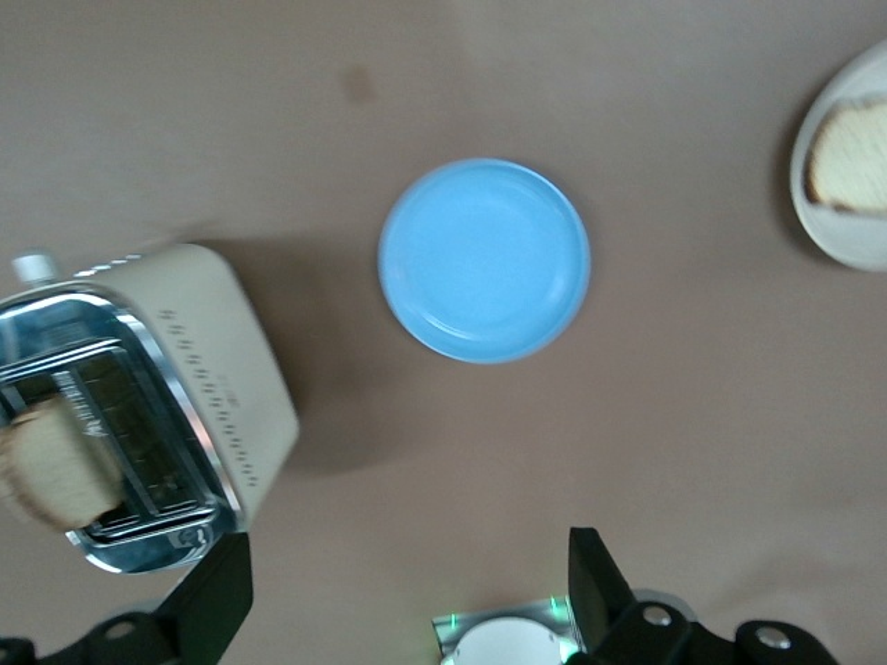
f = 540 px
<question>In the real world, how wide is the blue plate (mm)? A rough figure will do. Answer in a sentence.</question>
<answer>The width across the blue plate works out to 205 mm.</answer>
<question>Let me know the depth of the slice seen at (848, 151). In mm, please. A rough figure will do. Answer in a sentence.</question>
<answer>The slice seen at (848, 151) lies at roughly 485 mm from the camera.</answer>
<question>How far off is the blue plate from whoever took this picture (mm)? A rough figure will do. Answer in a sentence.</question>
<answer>Relative to the camera, the blue plate sits at a depth of 532 mm.</answer>
